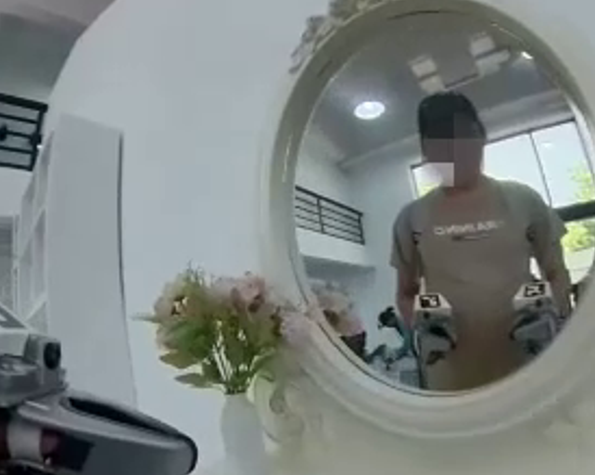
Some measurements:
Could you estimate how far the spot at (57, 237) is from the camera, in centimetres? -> 96.2
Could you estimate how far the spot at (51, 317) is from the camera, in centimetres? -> 87.0
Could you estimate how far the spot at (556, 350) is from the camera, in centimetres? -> 27.0
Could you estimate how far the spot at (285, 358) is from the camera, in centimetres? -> 48.4
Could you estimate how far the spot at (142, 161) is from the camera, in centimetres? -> 107.5
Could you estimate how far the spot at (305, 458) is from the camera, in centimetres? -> 43.3
